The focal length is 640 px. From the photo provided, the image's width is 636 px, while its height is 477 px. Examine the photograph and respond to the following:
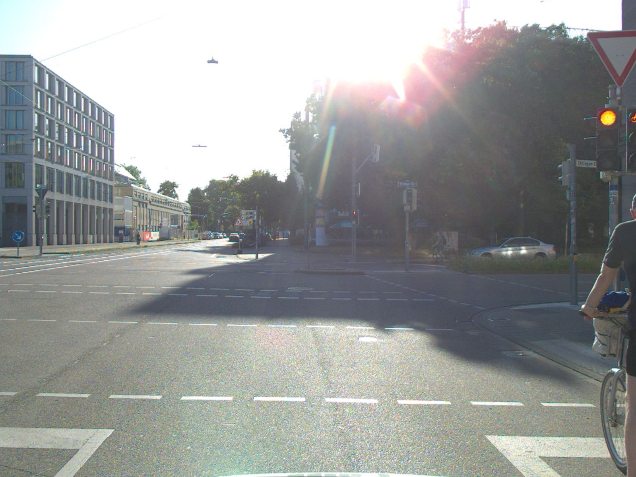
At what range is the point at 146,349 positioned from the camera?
8.73m

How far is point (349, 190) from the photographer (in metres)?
45.4

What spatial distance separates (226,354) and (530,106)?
125ft

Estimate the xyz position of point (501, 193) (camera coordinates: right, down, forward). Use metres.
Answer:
(14.31, -3.32, 50.49)

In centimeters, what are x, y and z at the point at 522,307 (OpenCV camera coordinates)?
(460, 147, 1452)

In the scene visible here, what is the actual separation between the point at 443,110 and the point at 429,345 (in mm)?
37398

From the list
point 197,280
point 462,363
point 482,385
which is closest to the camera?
point 482,385

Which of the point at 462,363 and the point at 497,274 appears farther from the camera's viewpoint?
the point at 497,274

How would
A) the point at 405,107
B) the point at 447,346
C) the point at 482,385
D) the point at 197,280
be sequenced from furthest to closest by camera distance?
the point at 405,107
the point at 197,280
the point at 447,346
the point at 482,385

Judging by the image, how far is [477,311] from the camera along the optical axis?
14.1 m

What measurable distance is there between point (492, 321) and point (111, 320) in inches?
277

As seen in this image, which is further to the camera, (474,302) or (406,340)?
(474,302)

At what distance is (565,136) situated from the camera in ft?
143

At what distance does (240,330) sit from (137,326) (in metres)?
1.80

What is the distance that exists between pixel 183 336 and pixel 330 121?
46.2 meters

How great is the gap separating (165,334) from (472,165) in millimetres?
35744

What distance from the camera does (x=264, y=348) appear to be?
9.11 metres

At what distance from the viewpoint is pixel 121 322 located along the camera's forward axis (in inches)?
439

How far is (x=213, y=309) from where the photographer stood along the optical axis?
13612mm

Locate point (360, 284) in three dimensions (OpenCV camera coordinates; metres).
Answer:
(1.33, 1.37, 20.23)

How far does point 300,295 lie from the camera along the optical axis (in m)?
17.0

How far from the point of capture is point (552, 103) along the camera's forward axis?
44.1 metres

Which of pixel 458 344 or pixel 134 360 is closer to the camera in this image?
pixel 134 360
